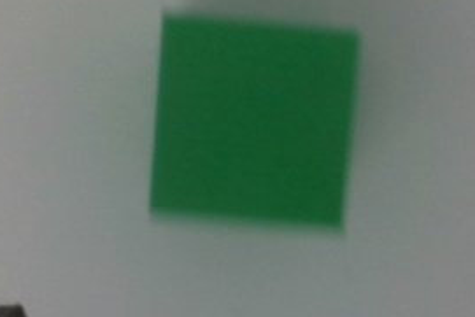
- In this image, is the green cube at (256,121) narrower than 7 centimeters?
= Yes
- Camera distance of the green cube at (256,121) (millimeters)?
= 192
